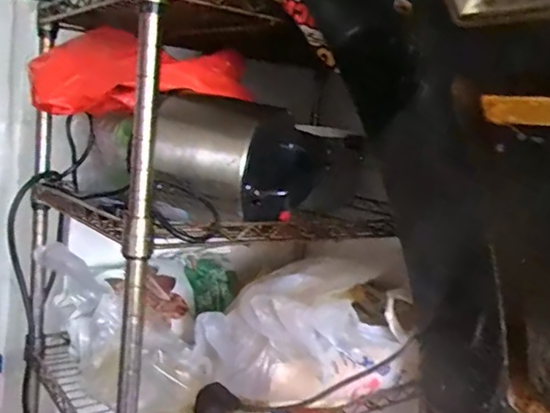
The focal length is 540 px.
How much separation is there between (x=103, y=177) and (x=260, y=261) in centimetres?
28.9

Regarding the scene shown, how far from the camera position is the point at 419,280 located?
67.5cm

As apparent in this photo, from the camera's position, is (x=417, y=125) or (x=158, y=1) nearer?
(x=158, y=1)

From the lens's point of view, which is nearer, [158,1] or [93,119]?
[158,1]

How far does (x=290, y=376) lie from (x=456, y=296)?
22.1 cm

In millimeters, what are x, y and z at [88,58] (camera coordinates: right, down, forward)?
(-197, -156, 570)

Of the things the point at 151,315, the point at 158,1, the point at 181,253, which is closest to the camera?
the point at 158,1

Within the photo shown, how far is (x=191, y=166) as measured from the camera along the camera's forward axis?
512 mm

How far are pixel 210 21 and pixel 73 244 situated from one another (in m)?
0.34

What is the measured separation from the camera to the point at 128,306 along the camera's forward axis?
0.46 metres

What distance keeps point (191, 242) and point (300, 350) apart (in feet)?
0.67

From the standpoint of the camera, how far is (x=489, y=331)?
1.967 feet

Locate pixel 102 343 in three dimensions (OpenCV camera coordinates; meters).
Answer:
(-0.207, 0.163, 0.645)

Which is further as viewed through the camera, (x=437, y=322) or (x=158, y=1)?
(x=437, y=322)

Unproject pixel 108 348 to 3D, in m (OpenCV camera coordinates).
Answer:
(-0.190, 0.162, 0.617)

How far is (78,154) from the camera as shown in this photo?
65.2 centimetres

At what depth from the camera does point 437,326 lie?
66.0 centimetres

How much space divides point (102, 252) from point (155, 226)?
0.928 ft

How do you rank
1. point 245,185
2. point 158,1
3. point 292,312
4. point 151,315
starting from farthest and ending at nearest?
1. point 151,315
2. point 292,312
3. point 245,185
4. point 158,1

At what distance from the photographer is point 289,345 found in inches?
23.75

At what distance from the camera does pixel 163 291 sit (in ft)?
2.43

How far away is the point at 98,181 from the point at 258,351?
292mm

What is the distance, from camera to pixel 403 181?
2.167 ft
